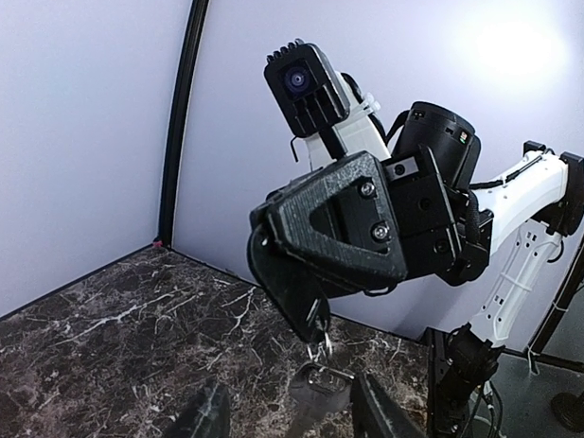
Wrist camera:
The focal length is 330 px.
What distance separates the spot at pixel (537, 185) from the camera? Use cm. 30.0 cm.
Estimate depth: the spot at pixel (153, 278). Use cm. 65.1 cm.
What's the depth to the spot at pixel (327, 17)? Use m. 0.598 m.
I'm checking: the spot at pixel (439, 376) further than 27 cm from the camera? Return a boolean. True
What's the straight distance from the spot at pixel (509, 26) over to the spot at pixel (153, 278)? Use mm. 915 mm.
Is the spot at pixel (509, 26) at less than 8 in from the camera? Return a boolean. False
